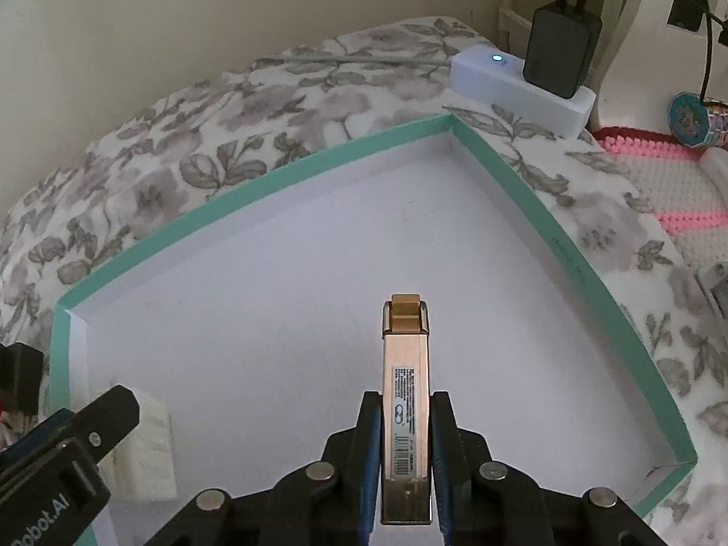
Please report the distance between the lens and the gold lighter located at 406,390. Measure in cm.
Approximately 11.5 cm.
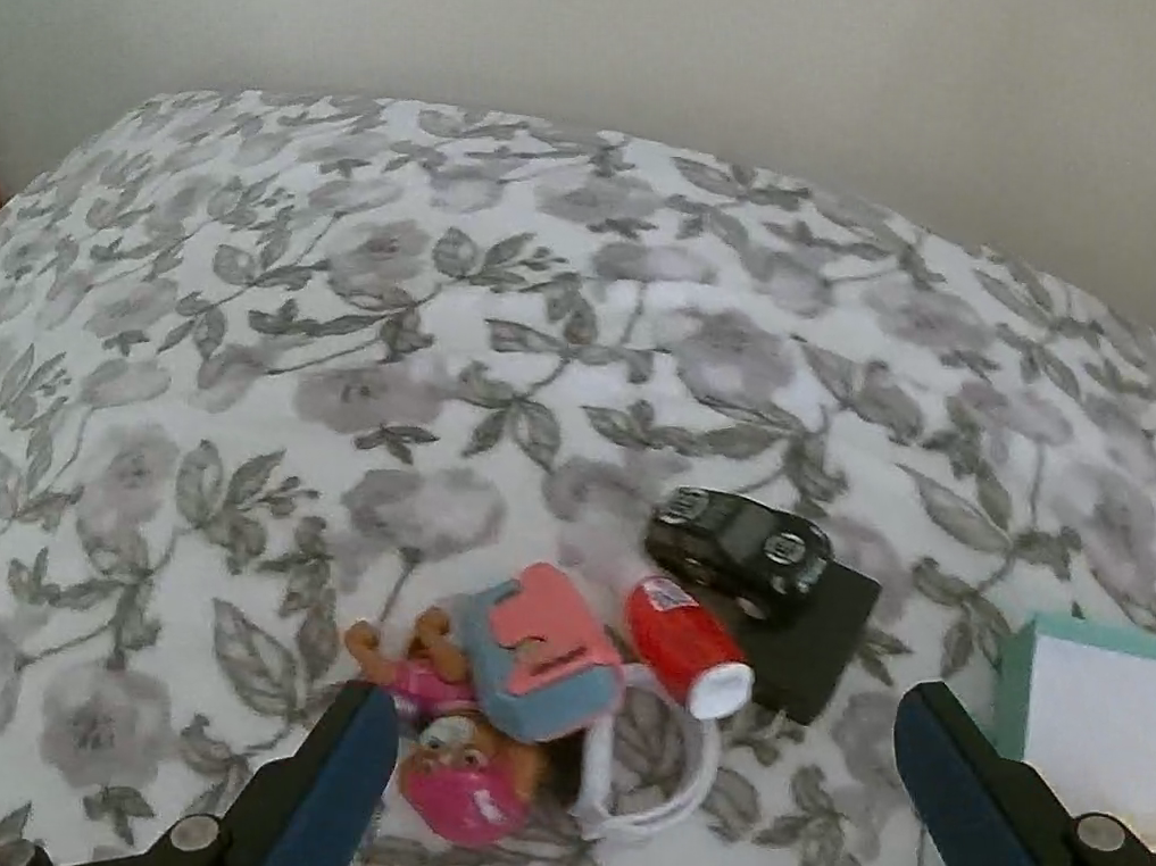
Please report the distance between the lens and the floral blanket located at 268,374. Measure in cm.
Approximately 31.2 cm.
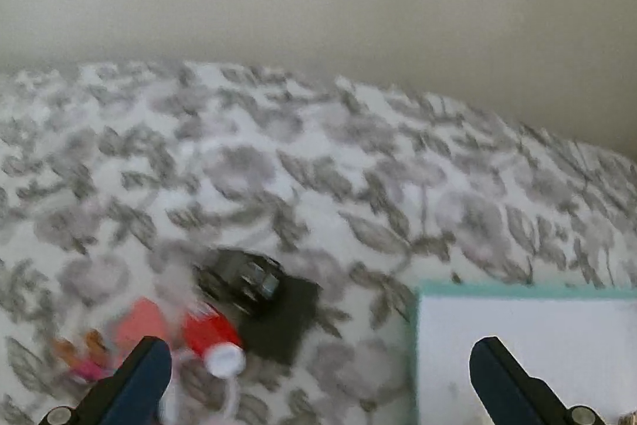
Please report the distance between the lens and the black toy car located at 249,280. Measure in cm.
Approximately 20.4 cm.
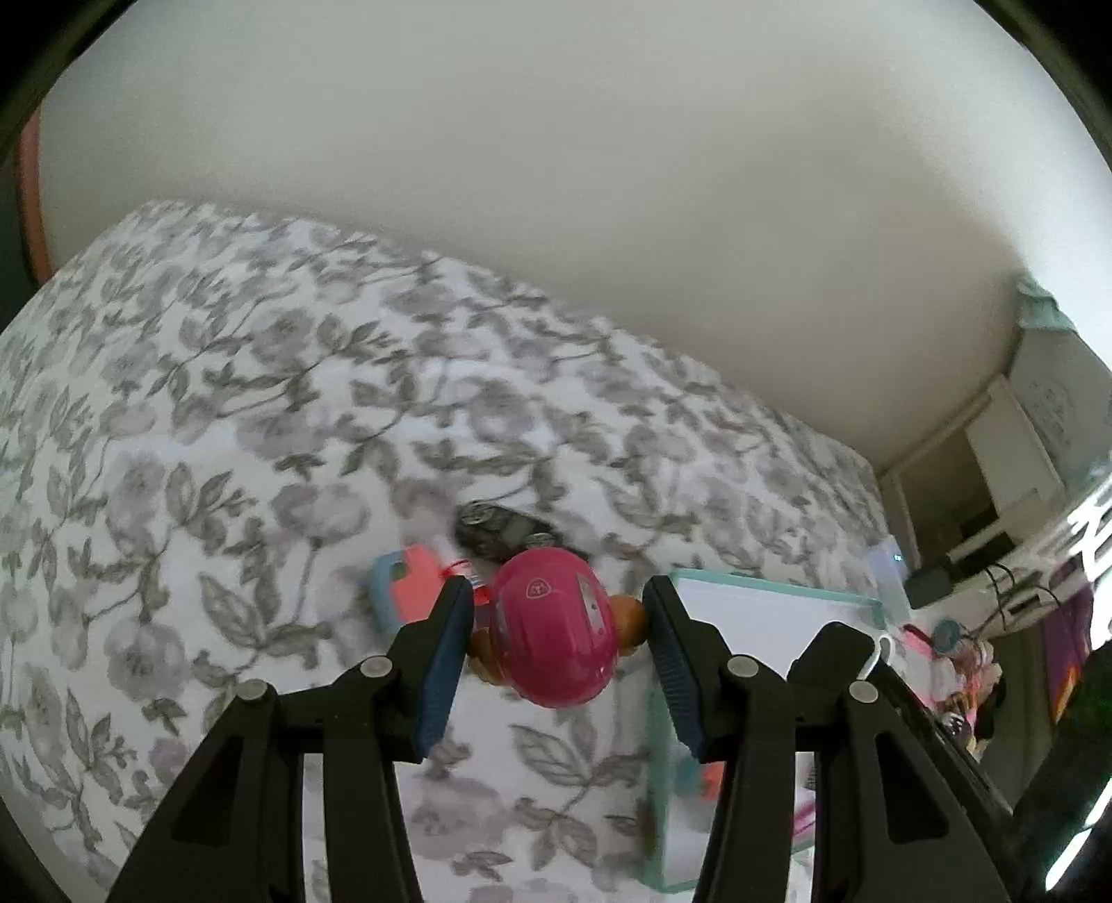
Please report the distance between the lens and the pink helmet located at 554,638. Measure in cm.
Approximately 9.0 cm.
